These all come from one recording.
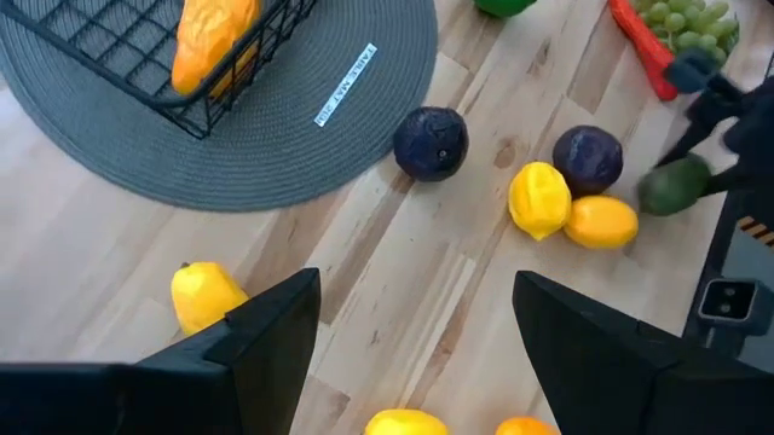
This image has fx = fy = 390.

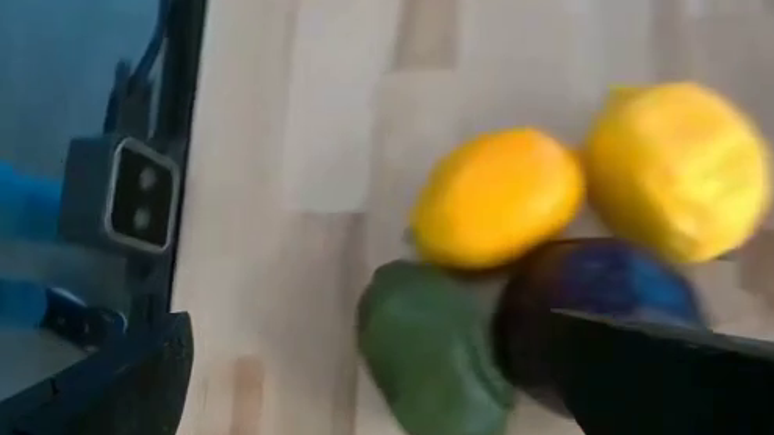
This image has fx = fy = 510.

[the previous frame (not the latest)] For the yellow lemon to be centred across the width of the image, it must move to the left.
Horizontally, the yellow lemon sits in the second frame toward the right.
